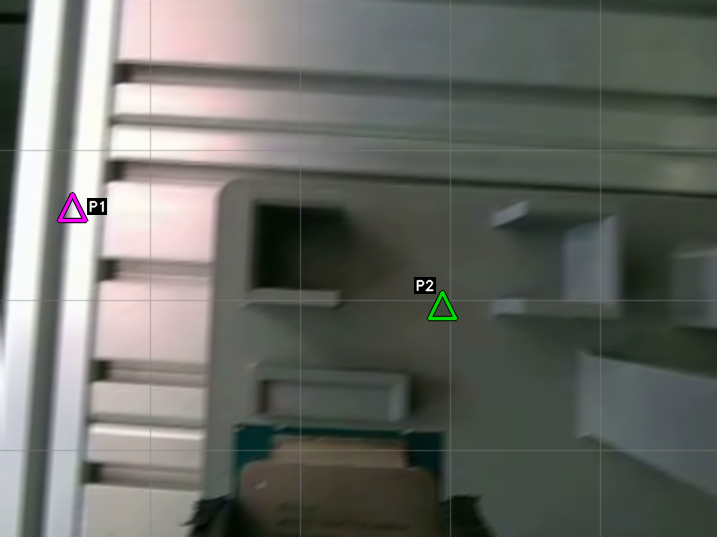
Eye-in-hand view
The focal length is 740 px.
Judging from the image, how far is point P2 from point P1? 15.1 centimeters
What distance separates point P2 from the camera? 28.6 centimeters
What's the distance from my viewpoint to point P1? 28.4 centimeters
